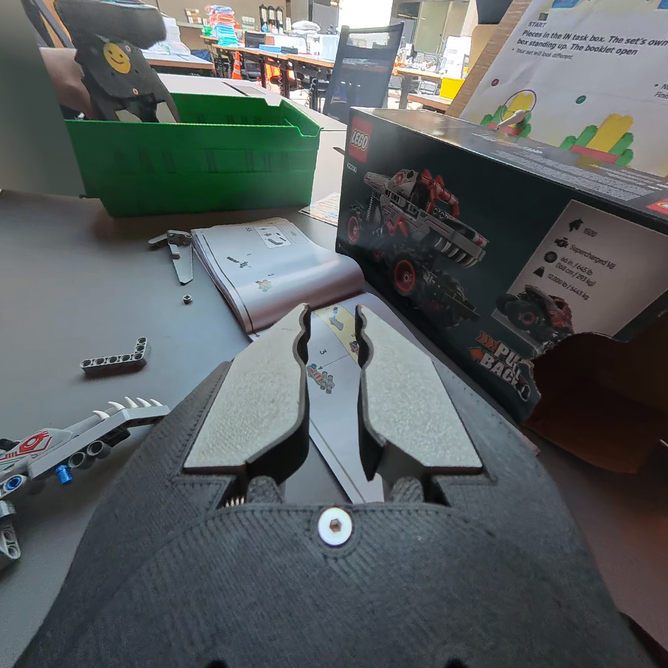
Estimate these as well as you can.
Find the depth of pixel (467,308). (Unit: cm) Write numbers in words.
Twenty-one centimetres.

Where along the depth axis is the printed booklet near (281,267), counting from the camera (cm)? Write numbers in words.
Twenty-nine centimetres.

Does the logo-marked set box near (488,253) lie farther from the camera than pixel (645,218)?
Yes.

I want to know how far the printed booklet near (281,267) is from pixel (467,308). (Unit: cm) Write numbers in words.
Eighteen centimetres.

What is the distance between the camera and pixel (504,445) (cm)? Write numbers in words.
Seven centimetres.

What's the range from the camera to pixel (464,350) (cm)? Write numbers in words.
Twenty-two centimetres.

